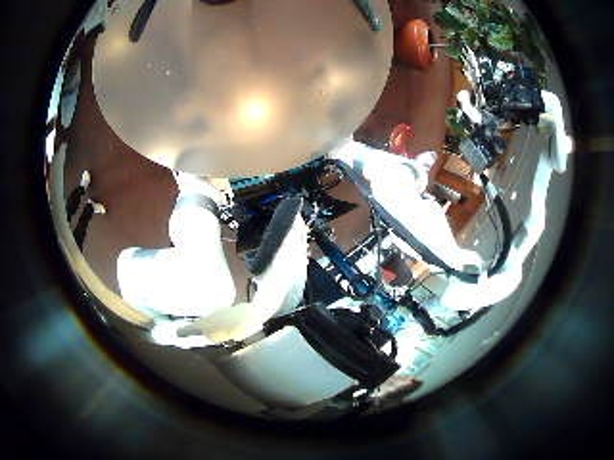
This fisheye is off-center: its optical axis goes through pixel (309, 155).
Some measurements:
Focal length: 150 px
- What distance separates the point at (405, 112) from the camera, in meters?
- It's roughly 1.969 metres from the lens.
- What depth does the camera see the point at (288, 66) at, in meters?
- Close to 0.280 metres.
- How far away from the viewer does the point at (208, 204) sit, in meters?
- Around 0.227 metres.
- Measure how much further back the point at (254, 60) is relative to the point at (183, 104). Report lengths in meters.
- The point at (254, 60) is 0.040 metres farther back.
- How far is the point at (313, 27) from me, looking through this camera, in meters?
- About 0.269 metres.
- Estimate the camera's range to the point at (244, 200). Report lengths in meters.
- 0.412 metres, roughly.
